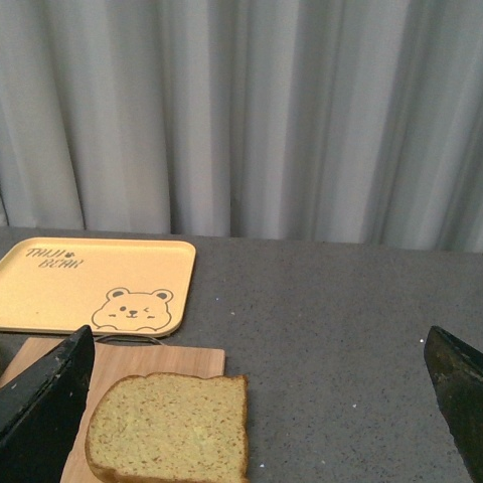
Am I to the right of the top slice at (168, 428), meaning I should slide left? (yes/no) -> yes
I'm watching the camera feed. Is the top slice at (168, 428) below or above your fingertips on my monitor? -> below
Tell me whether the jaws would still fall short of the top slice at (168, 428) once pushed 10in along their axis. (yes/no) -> no
